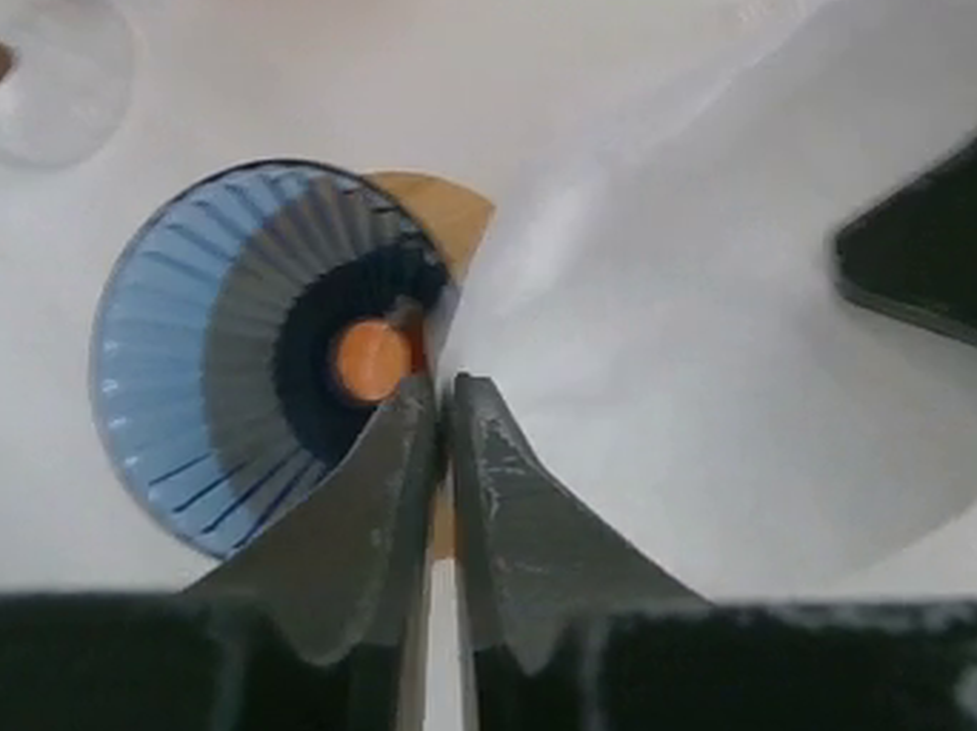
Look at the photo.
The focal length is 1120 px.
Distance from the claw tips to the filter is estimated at 0.158 meters.
